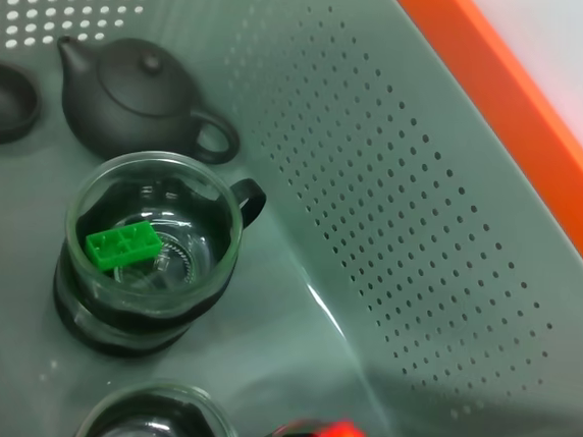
extra camera distance the dark teapot at (135, 90) compared to the green block at (121, 243): 6.6 centimeters
the spot at (111, 223) depth: 29.3 centimeters
camera-to-spot at (165, 353) distance: 33.8 centimeters
larger camera distance the spot at (370, 190) or the spot at (263, 235): the spot at (263, 235)
greater camera distance (the spot at (317, 138), the spot at (192, 200)): the spot at (317, 138)
the spot at (310, 54) distance from viewpoint: 33.1 centimeters
the dark teapot at (135, 90) ↔ the green block at (121, 243) distance: 10.6 centimeters
